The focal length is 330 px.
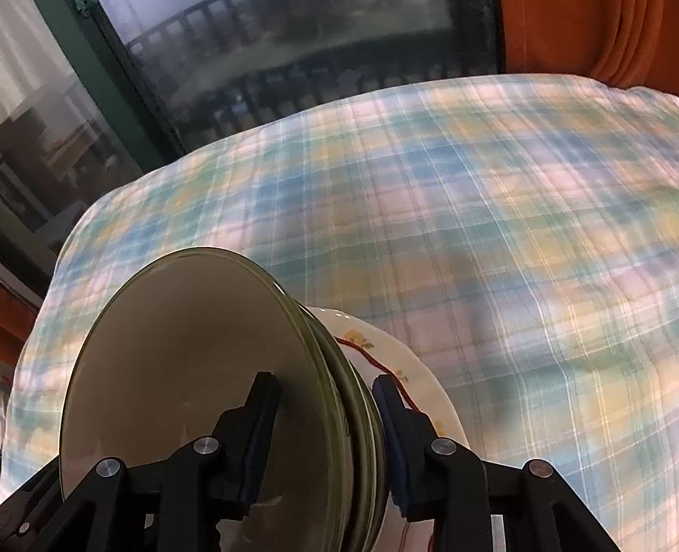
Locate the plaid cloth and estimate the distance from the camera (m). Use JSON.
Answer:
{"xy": [541, 233], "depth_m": 0.232}

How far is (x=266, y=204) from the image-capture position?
1.066 ft

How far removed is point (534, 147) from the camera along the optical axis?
0.974ft

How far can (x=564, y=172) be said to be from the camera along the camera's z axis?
0.873 ft

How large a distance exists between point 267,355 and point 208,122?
66.5 centimetres

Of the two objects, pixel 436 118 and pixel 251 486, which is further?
pixel 436 118

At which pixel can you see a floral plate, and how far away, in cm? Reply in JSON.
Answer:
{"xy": [412, 378], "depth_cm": 15.0}

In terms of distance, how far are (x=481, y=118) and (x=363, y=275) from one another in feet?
0.877

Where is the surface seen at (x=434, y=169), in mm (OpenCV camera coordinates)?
(93, -104, 301)

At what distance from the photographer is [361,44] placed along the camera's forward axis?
0.509 metres

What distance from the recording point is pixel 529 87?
361 mm

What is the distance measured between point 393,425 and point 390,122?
1.216 feet

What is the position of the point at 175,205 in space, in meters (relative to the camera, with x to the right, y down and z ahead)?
(-0.205, -0.092, 0.375)

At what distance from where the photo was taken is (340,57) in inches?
20.87

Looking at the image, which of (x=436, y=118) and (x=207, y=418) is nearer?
(x=207, y=418)

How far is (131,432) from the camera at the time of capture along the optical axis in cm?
11.1

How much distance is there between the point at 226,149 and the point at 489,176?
34.1 cm

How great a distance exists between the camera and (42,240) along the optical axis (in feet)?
2.874

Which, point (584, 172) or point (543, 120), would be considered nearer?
point (584, 172)
